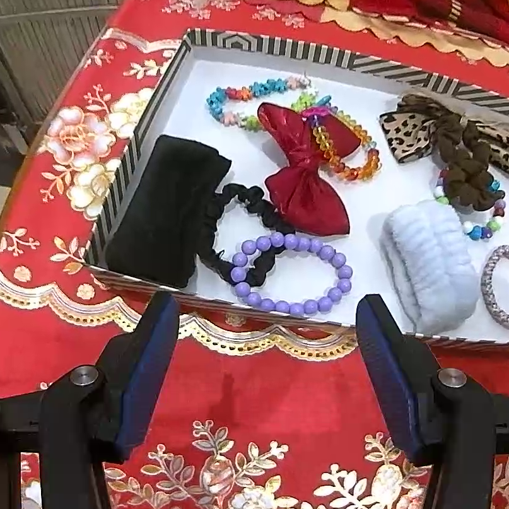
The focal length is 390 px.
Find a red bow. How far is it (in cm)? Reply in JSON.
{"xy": [307, 203], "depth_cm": 25.5}
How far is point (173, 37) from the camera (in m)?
0.366
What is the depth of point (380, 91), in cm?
33.5
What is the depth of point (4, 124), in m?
1.118
